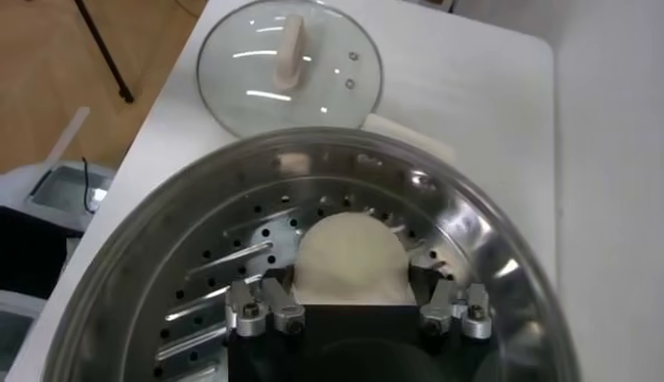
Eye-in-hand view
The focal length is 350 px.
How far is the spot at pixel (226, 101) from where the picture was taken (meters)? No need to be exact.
Looks like 0.50m.
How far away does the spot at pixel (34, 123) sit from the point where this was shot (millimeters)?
Close to 1264mm.
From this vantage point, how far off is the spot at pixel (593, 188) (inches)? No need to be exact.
That's 17in.
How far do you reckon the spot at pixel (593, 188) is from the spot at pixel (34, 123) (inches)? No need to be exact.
I get 66in.
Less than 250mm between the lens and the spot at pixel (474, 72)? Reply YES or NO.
NO
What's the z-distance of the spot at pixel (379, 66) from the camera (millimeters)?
It's roughly 545mm from the lens.
